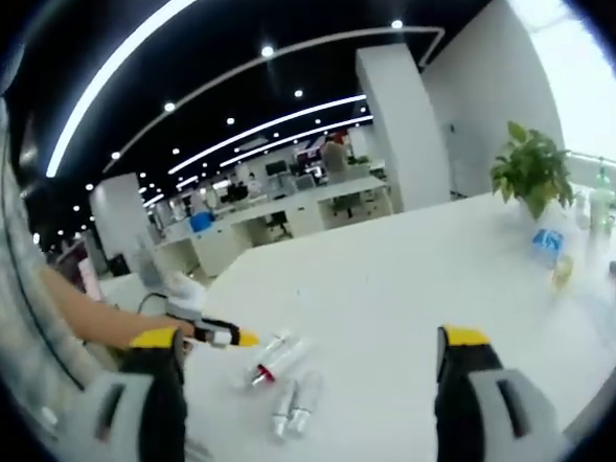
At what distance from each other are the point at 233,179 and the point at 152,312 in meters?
4.256

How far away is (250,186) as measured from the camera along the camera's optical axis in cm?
517.2

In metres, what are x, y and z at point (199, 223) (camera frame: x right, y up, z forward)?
(-1.613, 0.120, 2.970)

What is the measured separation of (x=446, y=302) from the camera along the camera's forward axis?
0.406 meters

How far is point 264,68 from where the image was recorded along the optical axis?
101.57 inches

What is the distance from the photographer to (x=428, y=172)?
2.355 m

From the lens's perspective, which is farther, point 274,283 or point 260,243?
point 260,243

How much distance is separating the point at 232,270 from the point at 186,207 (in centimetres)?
459.1

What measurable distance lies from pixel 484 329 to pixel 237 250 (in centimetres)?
283.1

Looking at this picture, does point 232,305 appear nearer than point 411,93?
Yes

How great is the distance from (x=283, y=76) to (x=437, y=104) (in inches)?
101.90

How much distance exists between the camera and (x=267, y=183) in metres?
5.350

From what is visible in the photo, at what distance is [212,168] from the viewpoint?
5.287 meters

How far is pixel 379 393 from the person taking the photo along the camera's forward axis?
0.268 meters

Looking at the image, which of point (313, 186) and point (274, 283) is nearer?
point (274, 283)

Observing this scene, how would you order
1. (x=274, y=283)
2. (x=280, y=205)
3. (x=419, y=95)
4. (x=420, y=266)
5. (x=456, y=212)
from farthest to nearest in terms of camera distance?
(x=280, y=205), (x=419, y=95), (x=456, y=212), (x=274, y=283), (x=420, y=266)

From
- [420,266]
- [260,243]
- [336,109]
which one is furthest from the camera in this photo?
[336,109]

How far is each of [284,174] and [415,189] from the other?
346.5 centimetres

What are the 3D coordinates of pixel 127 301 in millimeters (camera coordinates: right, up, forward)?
(-1703, -656, 1452)

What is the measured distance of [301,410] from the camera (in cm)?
25.4

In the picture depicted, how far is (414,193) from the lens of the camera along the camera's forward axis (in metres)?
2.482

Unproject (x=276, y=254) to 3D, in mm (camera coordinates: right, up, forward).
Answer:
(-156, -117, 1081)

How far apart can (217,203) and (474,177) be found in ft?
17.621
